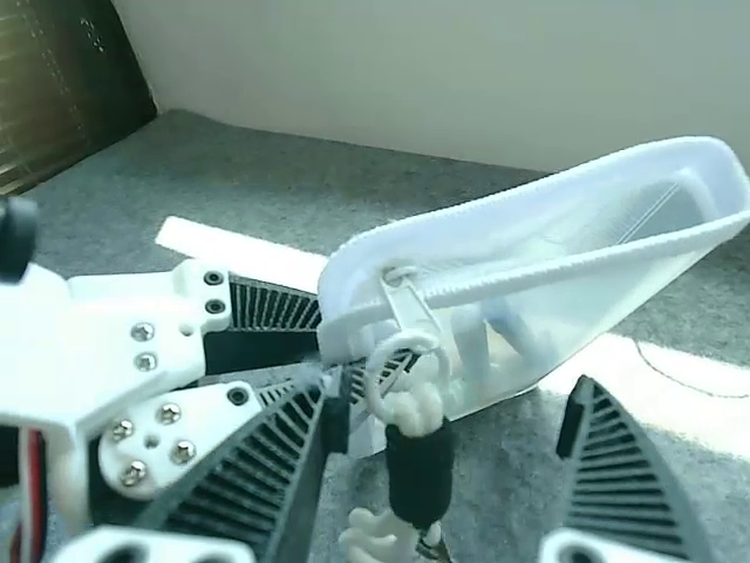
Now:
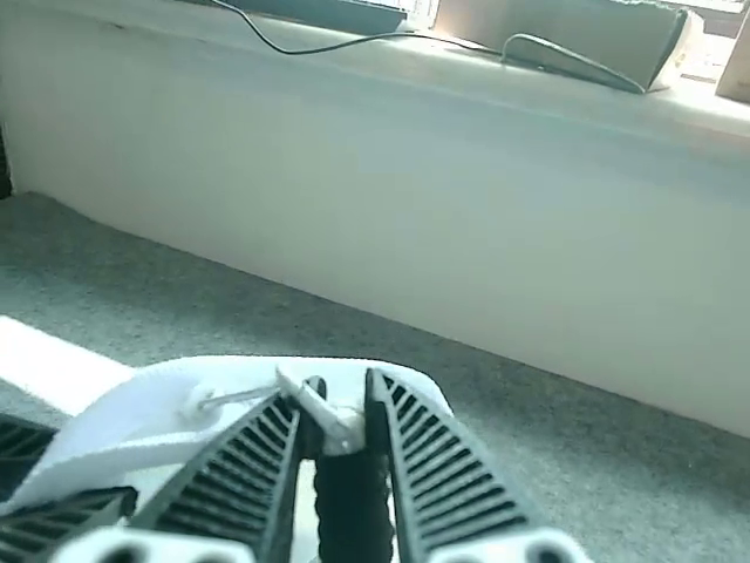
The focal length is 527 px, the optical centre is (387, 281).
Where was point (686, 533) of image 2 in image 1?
out of view
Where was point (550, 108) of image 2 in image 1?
out of view
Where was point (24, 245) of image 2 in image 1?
[176, 156]
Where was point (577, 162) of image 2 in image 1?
out of view
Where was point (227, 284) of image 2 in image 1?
[355, 160]
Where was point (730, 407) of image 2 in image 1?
out of view
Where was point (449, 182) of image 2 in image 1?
out of view
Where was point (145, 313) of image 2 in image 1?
[287, 197]
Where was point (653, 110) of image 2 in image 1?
out of view
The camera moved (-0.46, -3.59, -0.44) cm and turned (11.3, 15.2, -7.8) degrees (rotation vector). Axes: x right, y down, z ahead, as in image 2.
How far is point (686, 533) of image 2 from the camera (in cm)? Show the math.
Match in image 1: out of view, so can't triangulate
Estimated depth ≈ 36.8 cm
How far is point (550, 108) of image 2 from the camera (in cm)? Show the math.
Match in image 1: out of view, so can't triangulate
Estimated depth ≈ 39.9 cm
